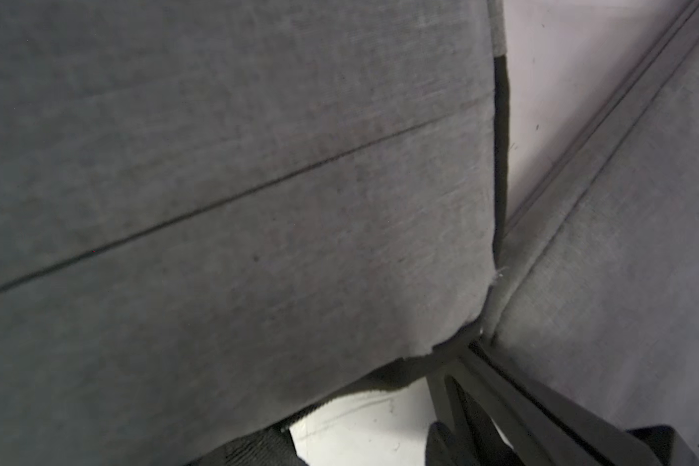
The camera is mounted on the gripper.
[request] How far apart sideways are the gripper tips and the grey fabric at (659,248), and in what direction? Tell me briefly.
[reply] 15.4 centimeters to the right to line up with the grey fabric at (659,248).
[request] I'm the arm. In my wrist camera, how far is the grey fabric at (659,248) above or below where I'm pointing? Tell me briefly.
[reply] Just 1.9 centimeters up.
[request] The grey fabric at (659,248): how far in front of the fingers, along the direction the hand points? Tell me briefly.
[reply] 7.7 centimeters forward.
